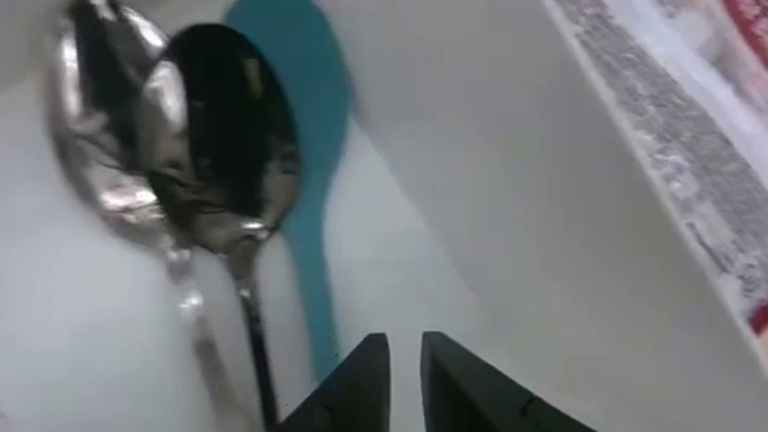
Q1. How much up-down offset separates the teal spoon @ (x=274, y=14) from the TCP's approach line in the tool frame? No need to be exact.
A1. Up by 74 mm.

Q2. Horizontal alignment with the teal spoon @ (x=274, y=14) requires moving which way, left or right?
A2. Left.

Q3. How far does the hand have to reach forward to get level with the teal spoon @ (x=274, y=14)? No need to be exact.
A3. 55 mm.

